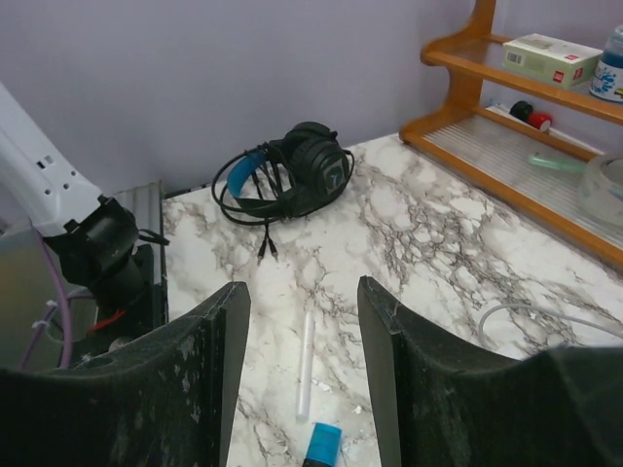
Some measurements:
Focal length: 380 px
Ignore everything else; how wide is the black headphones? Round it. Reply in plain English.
Side to side, the width of the black headphones is about 22cm.
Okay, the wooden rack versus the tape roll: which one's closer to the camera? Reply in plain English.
Looking at the wooden rack and the tape roll, what sits nearer the lens is the tape roll.
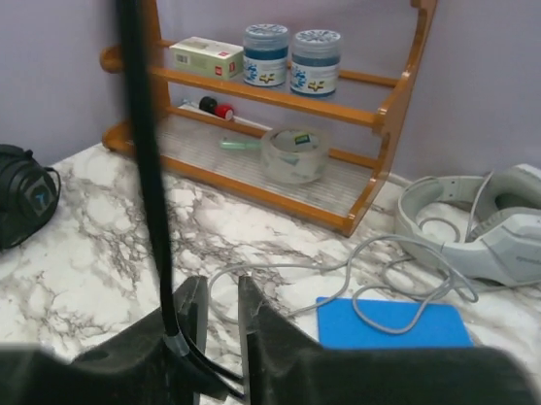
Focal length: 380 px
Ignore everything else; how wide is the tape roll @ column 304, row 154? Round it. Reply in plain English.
Side to side, the width of the tape roll @ column 304, row 154 is about 10cm.
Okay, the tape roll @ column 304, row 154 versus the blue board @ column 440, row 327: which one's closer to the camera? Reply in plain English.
Looking at the tape roll @ column 304, row 154 and the blue board @ column 440, row 327, what sits nearer the lens is the blue board.
